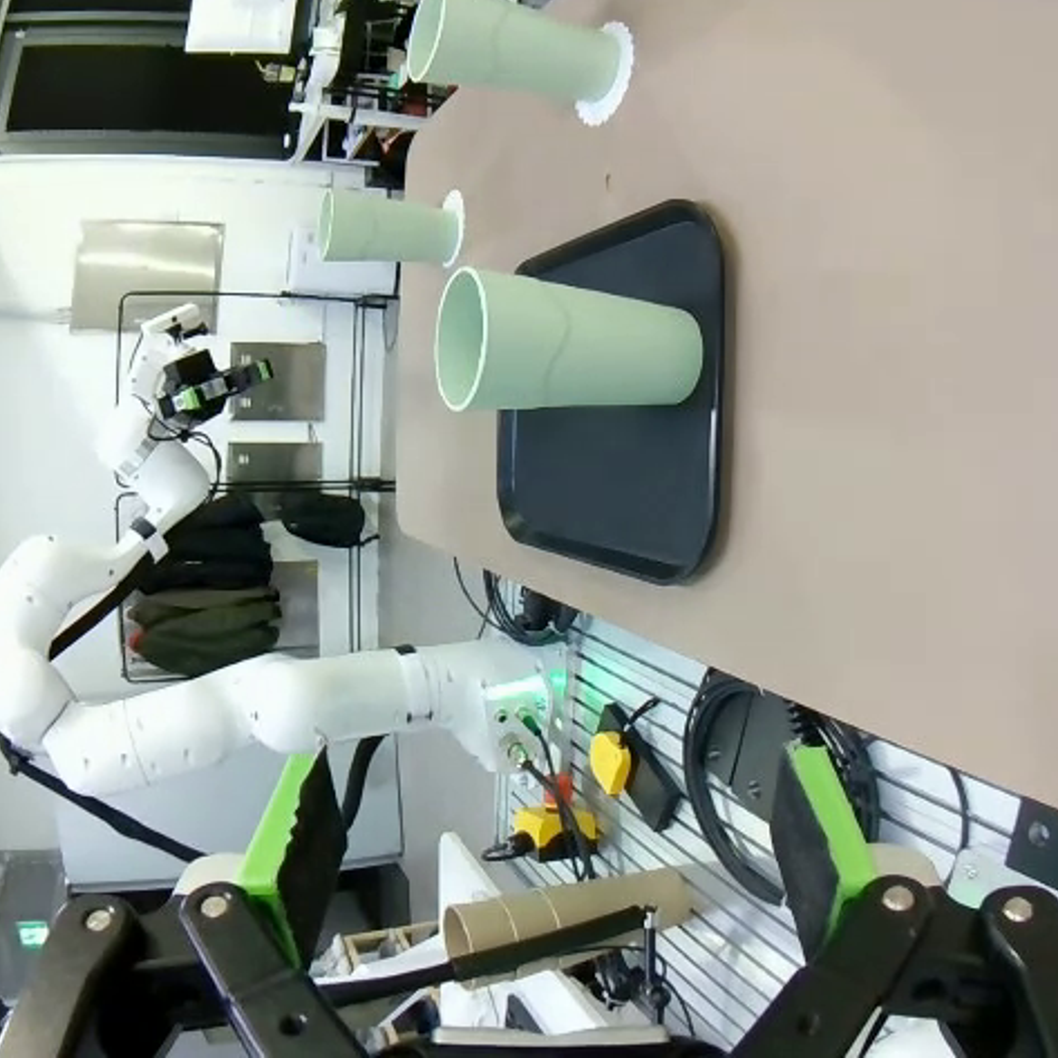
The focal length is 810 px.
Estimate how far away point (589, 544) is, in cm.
66.4
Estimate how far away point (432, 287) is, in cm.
100.9
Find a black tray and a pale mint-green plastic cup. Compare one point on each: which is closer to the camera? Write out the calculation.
Black tray: pixel (605, 486), depth: about 63.7 cm
Pale mint-green plastic cup: pixel (524, 343), depth: about 45.0 cm
Compare the depths: 45.0 < 63.7
Closer: pale mint-green plastic cup
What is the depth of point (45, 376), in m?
3.71
